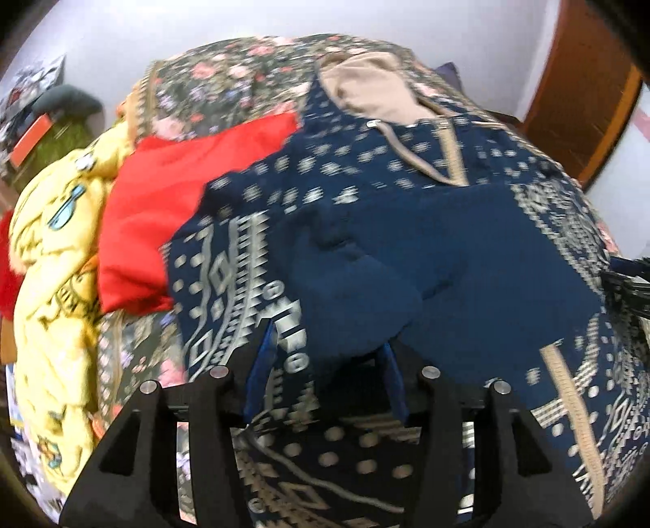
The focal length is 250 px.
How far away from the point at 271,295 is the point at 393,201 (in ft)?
0.328

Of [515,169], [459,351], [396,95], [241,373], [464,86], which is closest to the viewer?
[241,373]

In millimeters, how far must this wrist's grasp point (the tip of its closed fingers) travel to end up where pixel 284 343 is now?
24

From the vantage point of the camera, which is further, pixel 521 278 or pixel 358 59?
pixel 358 59

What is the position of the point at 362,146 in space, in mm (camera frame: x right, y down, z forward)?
(31, -99, 197)

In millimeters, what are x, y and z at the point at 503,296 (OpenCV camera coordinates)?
(112, 22, 128)

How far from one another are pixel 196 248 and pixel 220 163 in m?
0.113

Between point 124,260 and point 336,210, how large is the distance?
7.31 inches

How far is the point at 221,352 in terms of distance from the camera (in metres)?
0.141

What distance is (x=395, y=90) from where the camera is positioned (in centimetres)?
23.1

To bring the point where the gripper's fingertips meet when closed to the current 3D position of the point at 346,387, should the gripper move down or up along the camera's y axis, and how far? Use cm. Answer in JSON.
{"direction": "down", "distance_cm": 2.7}

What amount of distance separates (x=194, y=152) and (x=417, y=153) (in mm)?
239

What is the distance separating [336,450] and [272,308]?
0.294ft

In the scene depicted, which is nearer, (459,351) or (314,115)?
(459,351)

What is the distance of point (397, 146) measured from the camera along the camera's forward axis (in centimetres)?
19.4

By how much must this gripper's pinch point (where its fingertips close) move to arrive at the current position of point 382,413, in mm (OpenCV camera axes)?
(27, 38, -29)

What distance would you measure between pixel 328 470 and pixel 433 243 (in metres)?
0.145

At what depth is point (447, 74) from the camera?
964 mm

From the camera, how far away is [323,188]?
6.81 inches

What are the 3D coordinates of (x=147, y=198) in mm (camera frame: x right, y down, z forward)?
(-180, -64, 199)

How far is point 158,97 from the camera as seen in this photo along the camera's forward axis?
0.914ft

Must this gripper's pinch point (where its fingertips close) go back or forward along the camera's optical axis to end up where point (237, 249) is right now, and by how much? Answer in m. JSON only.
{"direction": "forward", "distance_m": 0.028}

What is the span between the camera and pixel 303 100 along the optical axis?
1.062 ft

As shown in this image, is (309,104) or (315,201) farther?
(309,104)

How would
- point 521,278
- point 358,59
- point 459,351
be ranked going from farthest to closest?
point 358,59
point 521,278
point 459,351

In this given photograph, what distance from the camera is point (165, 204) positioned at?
0.643 feet

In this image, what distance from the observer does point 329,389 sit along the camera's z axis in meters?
0.113
